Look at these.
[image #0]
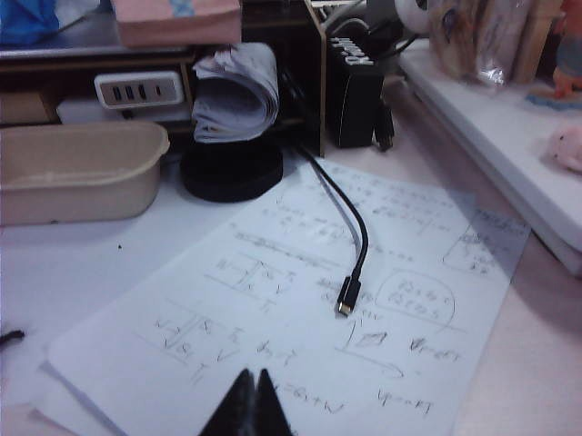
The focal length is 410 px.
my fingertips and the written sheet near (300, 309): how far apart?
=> ~17.8 cm.
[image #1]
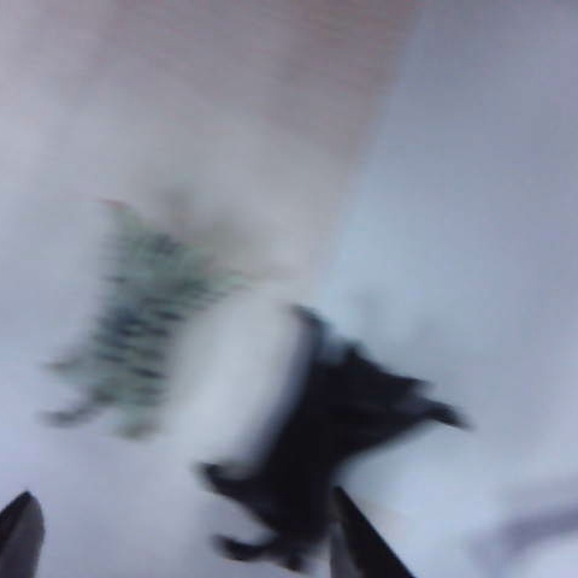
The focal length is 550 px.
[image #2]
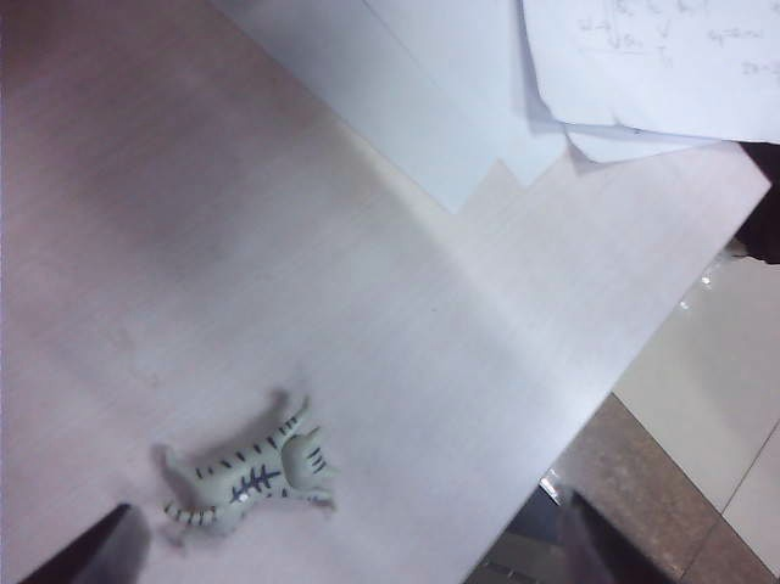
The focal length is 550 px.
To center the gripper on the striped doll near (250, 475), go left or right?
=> Left.
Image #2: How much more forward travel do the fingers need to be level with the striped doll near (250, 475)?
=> ~6.7 cm.
